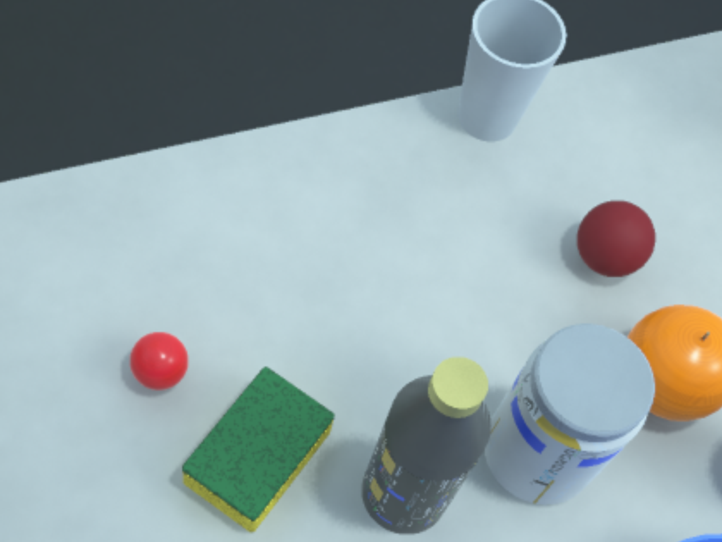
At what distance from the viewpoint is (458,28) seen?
213.3cm

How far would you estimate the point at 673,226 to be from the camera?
2.941 ft

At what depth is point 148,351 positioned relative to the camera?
749mm

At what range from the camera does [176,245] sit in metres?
0.834

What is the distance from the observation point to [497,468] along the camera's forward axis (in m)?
0.760

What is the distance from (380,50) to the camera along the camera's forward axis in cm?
208.6

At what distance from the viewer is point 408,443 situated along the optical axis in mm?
634

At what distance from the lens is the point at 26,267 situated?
0.811 meters

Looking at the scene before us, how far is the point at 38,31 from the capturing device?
2.014 meters

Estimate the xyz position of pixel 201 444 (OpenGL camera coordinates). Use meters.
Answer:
(-0.103, -0.112, -0.728)
